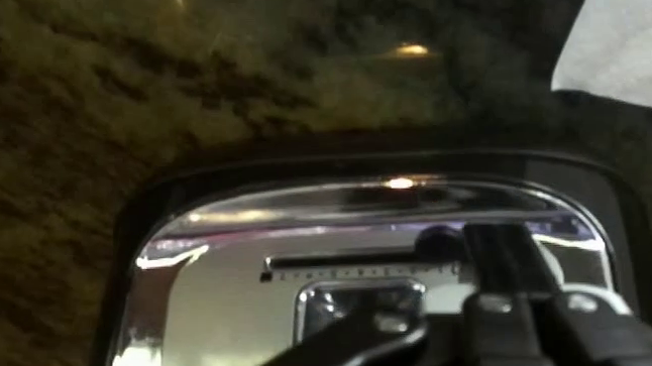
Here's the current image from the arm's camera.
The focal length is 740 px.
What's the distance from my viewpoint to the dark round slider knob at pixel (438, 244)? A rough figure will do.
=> 20 cm
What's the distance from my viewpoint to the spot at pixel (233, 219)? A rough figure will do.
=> 21 cm
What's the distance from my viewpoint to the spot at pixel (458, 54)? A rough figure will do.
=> 22 cm
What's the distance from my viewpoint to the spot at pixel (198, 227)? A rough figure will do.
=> 21 cm
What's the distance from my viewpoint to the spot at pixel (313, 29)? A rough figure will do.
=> 22 cm
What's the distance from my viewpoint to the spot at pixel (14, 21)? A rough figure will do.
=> 23 cm
